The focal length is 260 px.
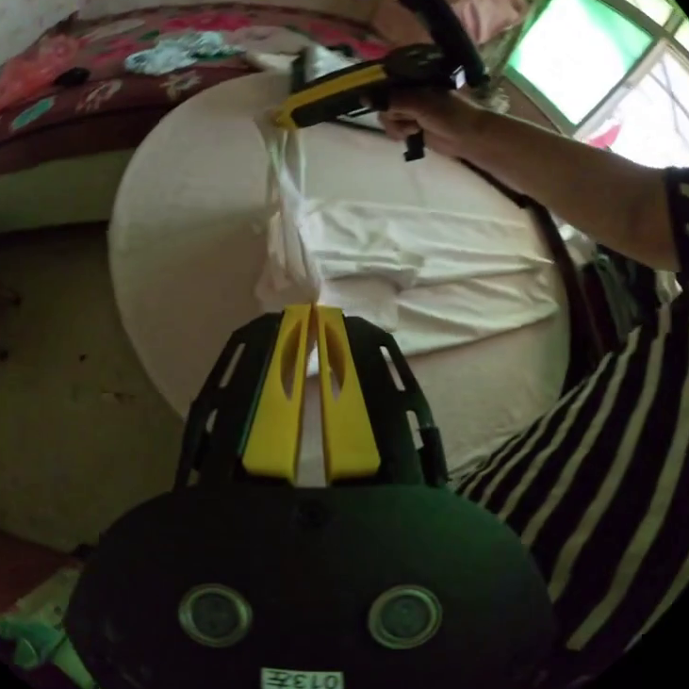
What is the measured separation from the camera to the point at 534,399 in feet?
1.404

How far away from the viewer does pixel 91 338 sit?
746 millimetres

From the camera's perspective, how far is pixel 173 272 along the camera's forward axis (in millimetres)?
257

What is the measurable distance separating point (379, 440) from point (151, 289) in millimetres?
299

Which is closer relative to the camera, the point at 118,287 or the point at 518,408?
the point at 118,287

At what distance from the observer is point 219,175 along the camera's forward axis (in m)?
0.302

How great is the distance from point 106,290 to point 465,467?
1.291 meters

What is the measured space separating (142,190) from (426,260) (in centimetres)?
44.1

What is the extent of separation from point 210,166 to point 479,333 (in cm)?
49.0

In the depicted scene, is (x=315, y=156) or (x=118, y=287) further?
(x=315, y=156)

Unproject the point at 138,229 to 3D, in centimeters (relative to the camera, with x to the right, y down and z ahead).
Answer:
(-26.0, -13.9, 24.7)

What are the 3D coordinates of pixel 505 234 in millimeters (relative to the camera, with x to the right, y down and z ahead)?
(373, -234, 509)

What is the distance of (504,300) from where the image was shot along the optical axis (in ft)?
1.452

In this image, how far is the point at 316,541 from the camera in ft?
0.149

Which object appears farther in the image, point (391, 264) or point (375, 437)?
point (391, 264)

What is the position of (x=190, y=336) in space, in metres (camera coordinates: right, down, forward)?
(-0.163, -0.006, 0.253)

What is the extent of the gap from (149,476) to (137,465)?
0.203ft

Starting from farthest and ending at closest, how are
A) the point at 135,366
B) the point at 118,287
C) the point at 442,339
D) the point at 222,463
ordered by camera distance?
the point at 135,366 → the point at 442,339 → the point at 118,287 → the point at 222,463

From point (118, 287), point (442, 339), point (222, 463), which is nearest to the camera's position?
point (222, 463)

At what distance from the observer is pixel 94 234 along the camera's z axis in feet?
2.557

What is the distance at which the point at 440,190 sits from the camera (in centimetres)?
46.7

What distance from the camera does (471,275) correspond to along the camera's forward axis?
424 millimetres

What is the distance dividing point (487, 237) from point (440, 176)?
16.7 centimetres
